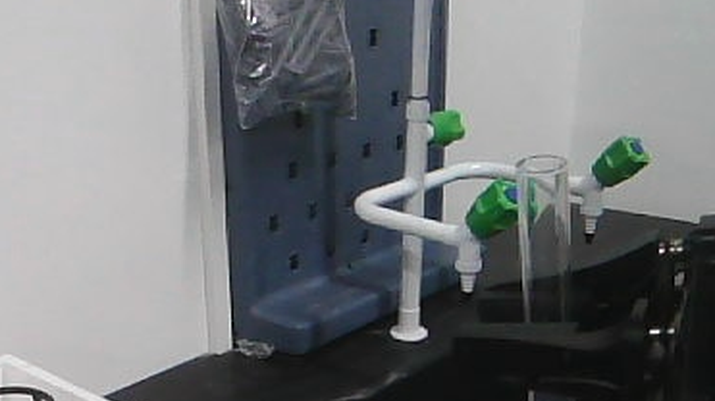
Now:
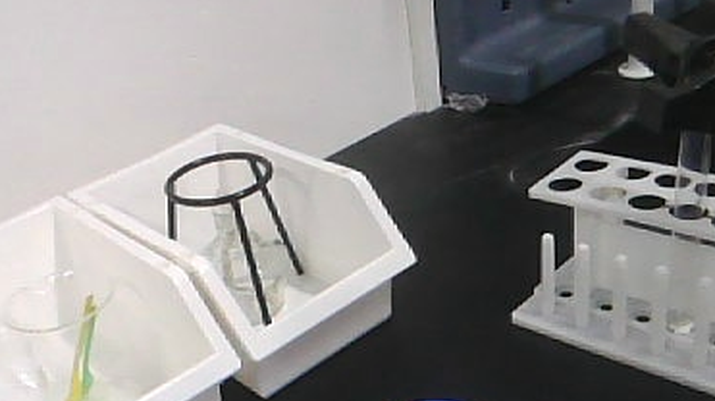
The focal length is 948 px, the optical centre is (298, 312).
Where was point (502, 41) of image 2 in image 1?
[289, 296]
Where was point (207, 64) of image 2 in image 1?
[2, 295]
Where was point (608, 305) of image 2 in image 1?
out of view
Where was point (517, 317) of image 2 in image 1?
out of view
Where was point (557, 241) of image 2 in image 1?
out of view
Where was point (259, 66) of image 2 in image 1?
[56, 301]
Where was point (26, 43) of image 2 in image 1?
out of view
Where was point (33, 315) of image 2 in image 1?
out of view
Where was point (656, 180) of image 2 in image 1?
out of view
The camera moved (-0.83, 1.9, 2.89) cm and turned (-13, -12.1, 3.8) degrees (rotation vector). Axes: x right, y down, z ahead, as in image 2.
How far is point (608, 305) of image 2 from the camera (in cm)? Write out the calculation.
Match in image 1: out of view, so can't triangulate
Depth ≈ 67.5 cm
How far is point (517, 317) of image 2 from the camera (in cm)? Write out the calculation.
Match in image 1: out of view, so can't triangulate
Depth ≈ 70.3 cm
